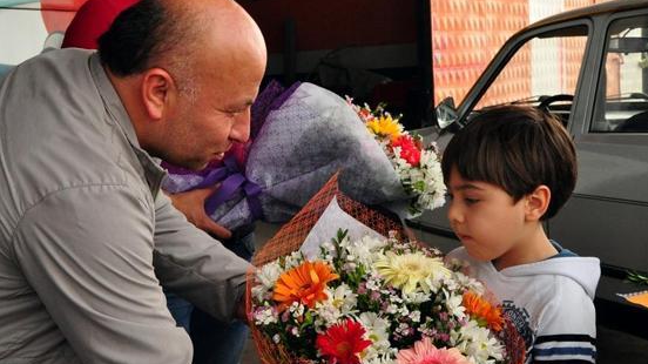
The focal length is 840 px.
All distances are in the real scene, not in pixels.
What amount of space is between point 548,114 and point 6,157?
1.53 m

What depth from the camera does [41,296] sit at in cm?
167

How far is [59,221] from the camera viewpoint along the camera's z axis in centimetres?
160

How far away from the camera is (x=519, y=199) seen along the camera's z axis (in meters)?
2.34

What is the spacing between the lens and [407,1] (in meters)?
9.68

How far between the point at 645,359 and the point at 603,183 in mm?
1595

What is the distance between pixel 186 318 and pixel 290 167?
82 centimetres

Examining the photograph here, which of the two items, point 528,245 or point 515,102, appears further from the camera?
point 515,102

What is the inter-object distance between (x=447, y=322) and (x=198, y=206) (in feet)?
3.64

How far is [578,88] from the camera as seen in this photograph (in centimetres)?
423

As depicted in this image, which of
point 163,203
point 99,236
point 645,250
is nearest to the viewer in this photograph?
point 99,236

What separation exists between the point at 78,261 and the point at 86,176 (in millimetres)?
168

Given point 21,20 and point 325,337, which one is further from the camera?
point 21,20

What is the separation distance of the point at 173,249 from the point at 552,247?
1.08m

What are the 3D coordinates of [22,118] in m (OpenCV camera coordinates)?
(-0.62, -0.13, 1.72)

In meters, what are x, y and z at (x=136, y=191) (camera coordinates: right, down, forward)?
(-0.38, 0.02, 1.70)

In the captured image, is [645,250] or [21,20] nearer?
[645,250]

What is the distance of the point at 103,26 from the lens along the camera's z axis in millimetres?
2827

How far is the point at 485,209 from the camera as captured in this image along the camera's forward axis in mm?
2330

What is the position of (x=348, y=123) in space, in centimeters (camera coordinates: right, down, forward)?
(7, -17, 240)

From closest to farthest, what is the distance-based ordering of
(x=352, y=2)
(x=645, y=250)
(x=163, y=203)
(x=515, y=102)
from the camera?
1. (x=163, y=203)
2. (x=645, y=250)
3. (x=515, y=102)
4. (x=352, y=2)

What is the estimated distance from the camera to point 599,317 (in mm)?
4024

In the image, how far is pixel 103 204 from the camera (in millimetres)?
1630
